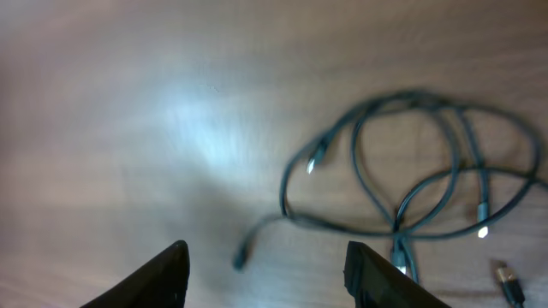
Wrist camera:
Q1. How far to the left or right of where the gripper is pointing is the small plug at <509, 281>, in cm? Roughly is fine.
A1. right: 22 centimetres

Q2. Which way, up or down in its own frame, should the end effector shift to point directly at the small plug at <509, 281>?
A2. down

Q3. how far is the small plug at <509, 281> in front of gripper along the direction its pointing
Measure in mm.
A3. 116 millimetres

